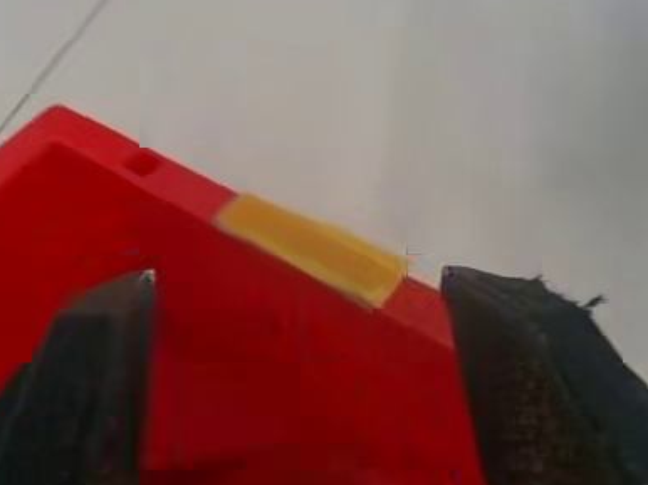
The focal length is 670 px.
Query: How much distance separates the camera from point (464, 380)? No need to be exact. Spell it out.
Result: Four inches.
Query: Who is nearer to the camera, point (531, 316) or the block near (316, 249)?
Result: Point (531, 316).
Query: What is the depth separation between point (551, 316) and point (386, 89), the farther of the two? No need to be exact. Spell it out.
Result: Eight inches.
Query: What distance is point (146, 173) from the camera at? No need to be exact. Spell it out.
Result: Six inches.
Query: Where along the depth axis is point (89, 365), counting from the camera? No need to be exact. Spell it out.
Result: Three inches.
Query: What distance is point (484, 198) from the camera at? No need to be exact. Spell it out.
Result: Ten inches.
